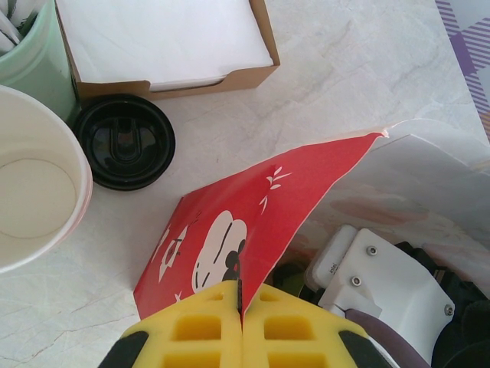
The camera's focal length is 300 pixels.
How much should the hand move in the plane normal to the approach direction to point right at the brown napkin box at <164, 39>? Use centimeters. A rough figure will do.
It's 8 cm to the left and 7 cm up in the gripper's frame.
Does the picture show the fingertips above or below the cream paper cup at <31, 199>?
In the picture, the fingertips are below the cream paper cup at <31, 199>.
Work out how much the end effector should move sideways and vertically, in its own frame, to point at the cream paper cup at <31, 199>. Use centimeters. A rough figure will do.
To line the gripper up with the cream paper cup at <31, 199> in its own frame, it should move 16 cm to the left and 4 cm down.
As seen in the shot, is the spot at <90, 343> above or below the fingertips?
In the shot, the spot at <90, 343> is below the fingertips.
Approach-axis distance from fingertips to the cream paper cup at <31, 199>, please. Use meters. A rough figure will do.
Roughly 0.13 m.
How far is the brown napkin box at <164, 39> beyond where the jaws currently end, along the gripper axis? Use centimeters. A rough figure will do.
26 cm along the approach axis.
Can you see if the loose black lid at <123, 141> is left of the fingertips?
yes
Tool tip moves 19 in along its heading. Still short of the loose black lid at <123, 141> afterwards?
no
